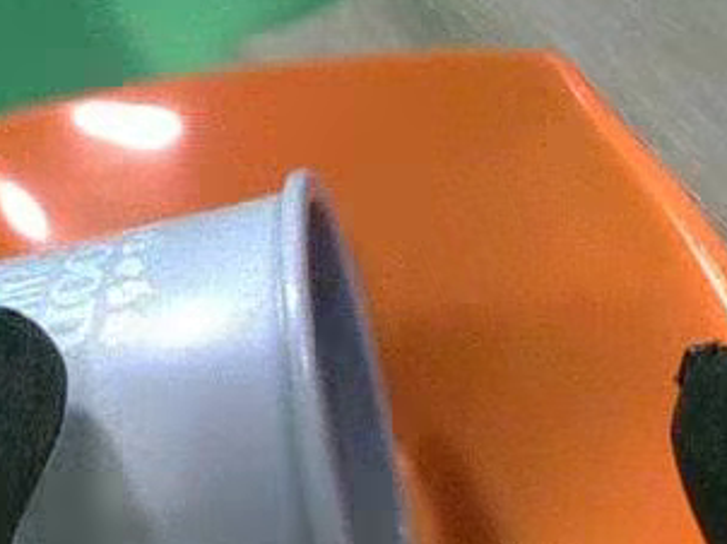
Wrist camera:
How far off is the spot at (282, 345) from the grey mug at (111, 499)? Round it.
3 centimeters.
How far off is the spot at (530, 521) from the spot at (167, 453)? Round it.
6 centimeters.
How far off is the spot at (376, 410) from the spot at (282, 287)? Round it.
5 centimeters.
How far off is the spot at (552, 75) from the spot at (253, 499)? Round it.
9 centimeters.
Need depth of the grey mug at (111, 499) from the camera. Round it.
11 centimeters.
